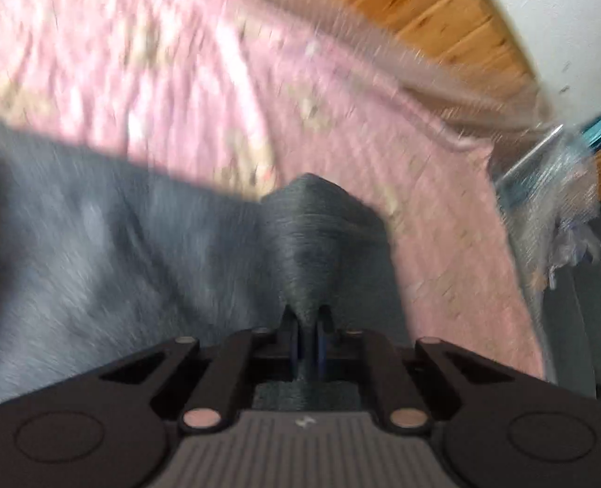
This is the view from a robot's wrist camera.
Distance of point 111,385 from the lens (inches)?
About 2.6 inches

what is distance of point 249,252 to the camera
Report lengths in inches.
About 7.0 inches

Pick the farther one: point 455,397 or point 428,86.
Point 428,86

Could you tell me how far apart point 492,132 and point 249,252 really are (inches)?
About 24.8 inches

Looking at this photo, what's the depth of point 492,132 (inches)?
About 23.6 inches

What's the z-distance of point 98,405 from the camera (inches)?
About 2.3 inches

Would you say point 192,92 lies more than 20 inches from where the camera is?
No

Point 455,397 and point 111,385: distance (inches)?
About 3.0 inches

